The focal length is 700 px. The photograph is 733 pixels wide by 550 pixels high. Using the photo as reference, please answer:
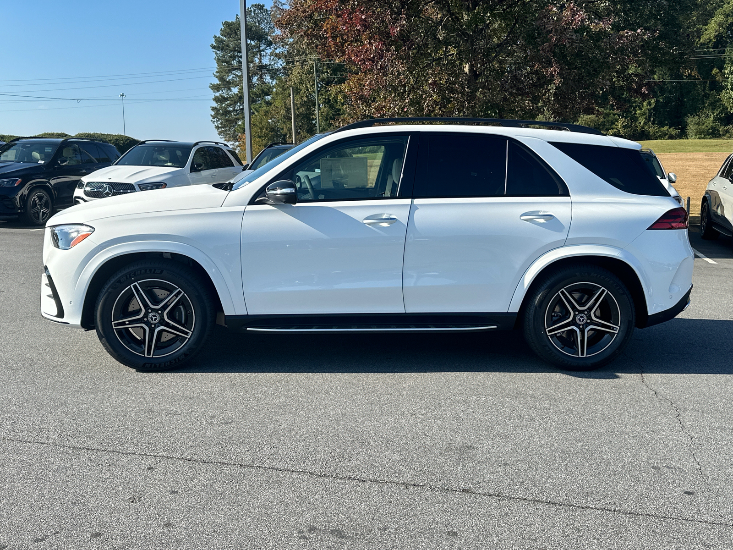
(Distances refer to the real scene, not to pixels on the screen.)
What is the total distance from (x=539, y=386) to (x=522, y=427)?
87cm

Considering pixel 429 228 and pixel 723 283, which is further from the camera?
pixel 723 283

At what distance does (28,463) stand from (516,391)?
313 cm

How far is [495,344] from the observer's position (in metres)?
6.24

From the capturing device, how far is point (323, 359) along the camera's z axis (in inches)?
227

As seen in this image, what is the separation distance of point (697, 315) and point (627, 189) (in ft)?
8.78

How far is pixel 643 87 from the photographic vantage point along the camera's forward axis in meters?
16.4

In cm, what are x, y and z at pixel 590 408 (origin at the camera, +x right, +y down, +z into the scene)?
(149, 89, 468)

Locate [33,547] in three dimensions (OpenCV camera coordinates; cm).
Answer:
(-142, 116, 299)

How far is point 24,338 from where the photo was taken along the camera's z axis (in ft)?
21.0

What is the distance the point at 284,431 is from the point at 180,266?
5.72 feet

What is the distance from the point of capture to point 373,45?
13.4 m

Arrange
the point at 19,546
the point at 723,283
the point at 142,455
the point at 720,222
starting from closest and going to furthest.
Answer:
1. the point at 19,546
2. the point at 142,455
3. the point at 723,283
4. the point at 720,222

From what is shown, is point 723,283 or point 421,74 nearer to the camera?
point 723,283

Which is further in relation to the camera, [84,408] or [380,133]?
[380,133]

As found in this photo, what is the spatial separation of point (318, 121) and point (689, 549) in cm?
7401

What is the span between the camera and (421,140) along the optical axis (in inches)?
215

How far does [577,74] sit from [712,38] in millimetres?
66188

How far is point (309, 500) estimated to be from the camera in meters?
3.41

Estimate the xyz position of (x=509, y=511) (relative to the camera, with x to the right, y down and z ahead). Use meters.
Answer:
(0.68, 1.11, 3.31)

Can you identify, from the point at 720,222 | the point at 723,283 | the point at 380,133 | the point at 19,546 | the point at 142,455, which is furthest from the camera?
the point at 720,222

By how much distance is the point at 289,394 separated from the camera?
4.90 metres

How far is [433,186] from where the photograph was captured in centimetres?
538
